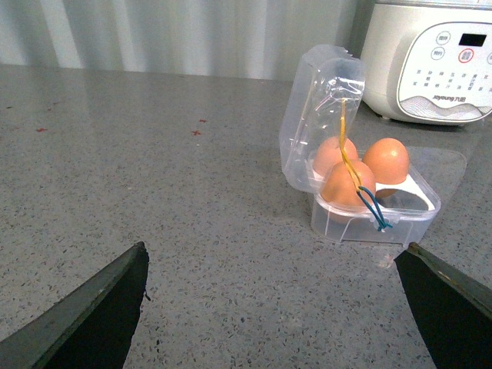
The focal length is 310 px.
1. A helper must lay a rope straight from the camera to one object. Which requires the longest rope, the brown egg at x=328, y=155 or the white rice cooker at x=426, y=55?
the white rice cooker
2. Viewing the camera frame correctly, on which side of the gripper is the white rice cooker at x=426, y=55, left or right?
right
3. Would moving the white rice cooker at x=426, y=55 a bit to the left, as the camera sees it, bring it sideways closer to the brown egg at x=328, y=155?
yes
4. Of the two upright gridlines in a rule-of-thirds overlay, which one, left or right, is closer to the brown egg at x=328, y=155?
right
